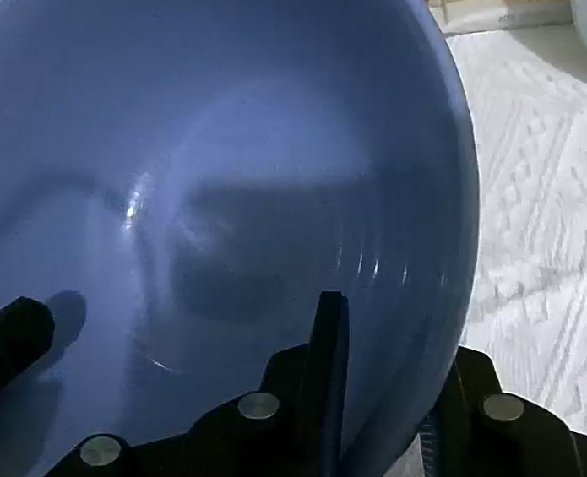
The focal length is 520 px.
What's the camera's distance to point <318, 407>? About 0.085 meters
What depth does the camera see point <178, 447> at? About 0.079 meters
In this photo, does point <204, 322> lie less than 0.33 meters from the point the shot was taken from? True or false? True
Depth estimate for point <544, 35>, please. About 0.309 meters
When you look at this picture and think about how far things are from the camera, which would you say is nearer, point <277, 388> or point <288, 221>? Point <277, 388>
